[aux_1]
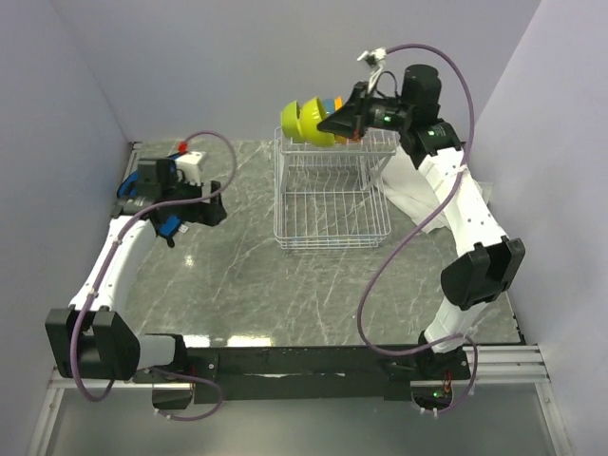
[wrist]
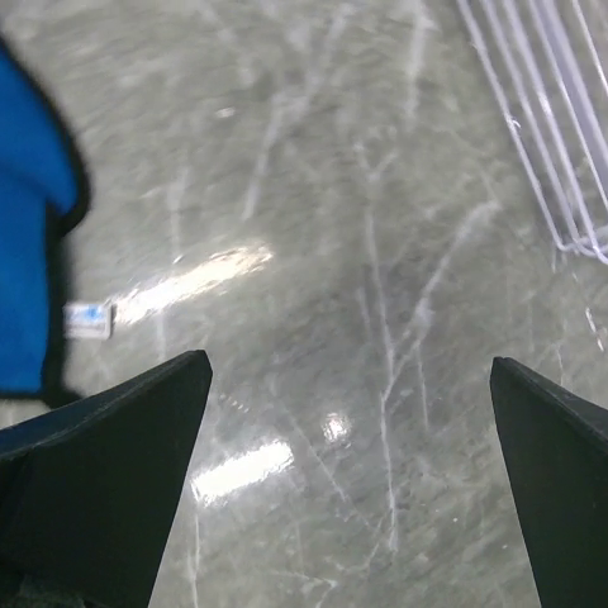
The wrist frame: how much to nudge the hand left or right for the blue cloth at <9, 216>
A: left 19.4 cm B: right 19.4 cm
A
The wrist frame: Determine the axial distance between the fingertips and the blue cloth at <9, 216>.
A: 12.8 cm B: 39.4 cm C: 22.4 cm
A
